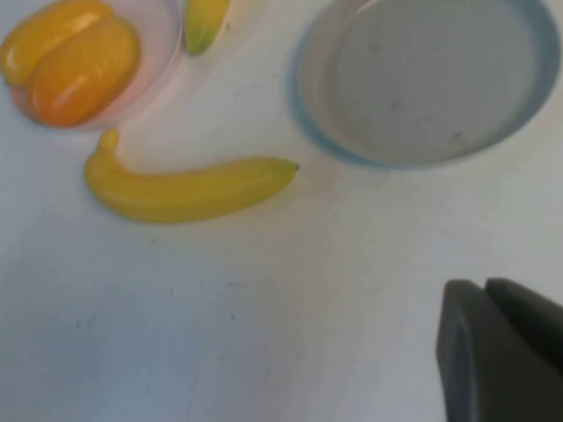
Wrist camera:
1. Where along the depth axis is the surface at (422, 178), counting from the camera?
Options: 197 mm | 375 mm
375 mm
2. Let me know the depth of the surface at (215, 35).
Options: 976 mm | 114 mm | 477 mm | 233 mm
477 mm
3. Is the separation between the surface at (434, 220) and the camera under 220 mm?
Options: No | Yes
No
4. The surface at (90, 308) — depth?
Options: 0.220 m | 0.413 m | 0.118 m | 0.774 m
0.413 m
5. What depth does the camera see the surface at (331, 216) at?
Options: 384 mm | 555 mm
384 mm
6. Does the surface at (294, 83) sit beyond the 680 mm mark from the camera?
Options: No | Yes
No
